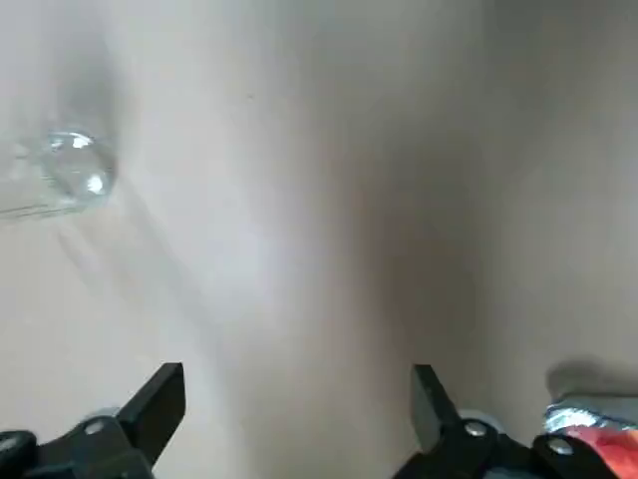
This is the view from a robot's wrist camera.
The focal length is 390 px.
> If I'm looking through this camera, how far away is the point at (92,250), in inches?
16.2 in from the camera.
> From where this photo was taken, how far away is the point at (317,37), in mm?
Maybe 321 mm.
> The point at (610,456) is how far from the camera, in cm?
35.8 cm from the camera.
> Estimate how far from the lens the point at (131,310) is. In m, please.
Close to 0.425 m.
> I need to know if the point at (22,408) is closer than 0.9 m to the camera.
yes
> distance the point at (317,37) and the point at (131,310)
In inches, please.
About 13.3 in apart.
